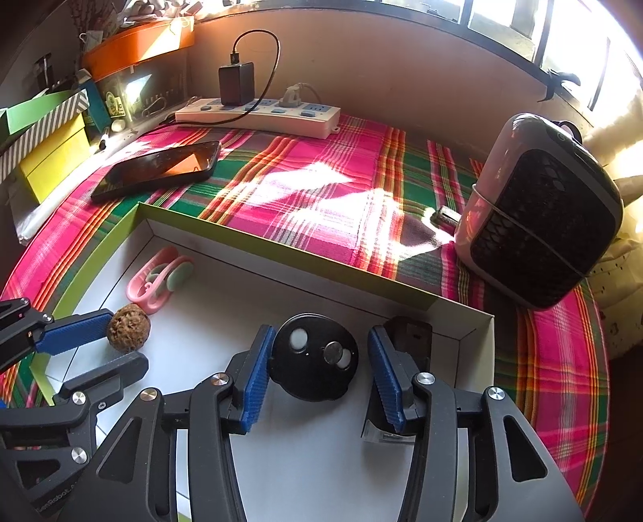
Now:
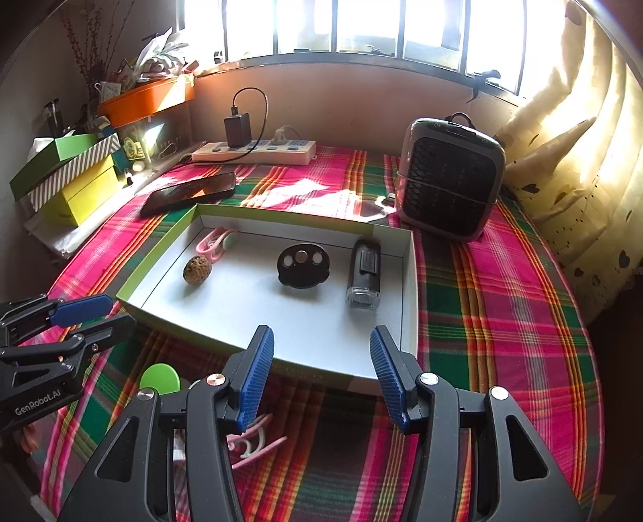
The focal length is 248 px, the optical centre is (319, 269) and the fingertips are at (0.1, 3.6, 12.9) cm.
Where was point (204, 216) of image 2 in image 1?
[152, 222]
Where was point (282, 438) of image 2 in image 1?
out of view
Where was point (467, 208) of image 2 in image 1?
[557, 273]
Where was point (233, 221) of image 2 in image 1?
[192, 238]
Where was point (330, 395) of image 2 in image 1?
out of view
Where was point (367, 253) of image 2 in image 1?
[415, 347]
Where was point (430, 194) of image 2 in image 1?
[518, 239]
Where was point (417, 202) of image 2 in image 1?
[496, 246]
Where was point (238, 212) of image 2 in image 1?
[200, 227]
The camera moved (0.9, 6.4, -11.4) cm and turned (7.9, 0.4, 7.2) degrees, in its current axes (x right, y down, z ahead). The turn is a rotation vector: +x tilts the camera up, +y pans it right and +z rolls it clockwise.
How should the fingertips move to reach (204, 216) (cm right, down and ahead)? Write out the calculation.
Match in image 1: (152, 222)
Lens distortion: significant, but it mostly cancels in the depth
Without the rotation = (152, 222) rotated by (-7.9, -0.4, -7.2) degrees = (149, 278)
Shift in y = 278 - 216 = 62 px
Pixels from centre = 278 - 269 = 9 px
Depth = (focal length * move down - pixels from centre * move ahead) / shift = (248 * 6.4 - 9 * (-11.4)) / 62 = (1587.2 - (-102.6)) / 62 = 1689.8 / 62 = 27.3 cm
Right of the camera ≈ -14.0 cm
Down from the camera ≈ -6.4 cm
From the fingertips = (right, down, depth) - fingertips = (-14.0, -6.4, 27.3) - (0.1, 3.6, 12.9) = (-14.1, -10.0, 14.4) cm
Between the fingers? no
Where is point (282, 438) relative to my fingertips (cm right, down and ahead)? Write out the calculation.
Match in image 1: out of view, so can't triangulate
Depth ≈ 12.1 cm
Right of the camera ≈ -2.2 cm
Down from the camera ≈ 10.0 cm
From the fingertips = (right, down, depth) - fingertips = (-2.2, 10.0, 12.1) - (0.1, 3.6, 12.9) = (-2.3, 6.4, -0.8) cm
Between the fingers? no
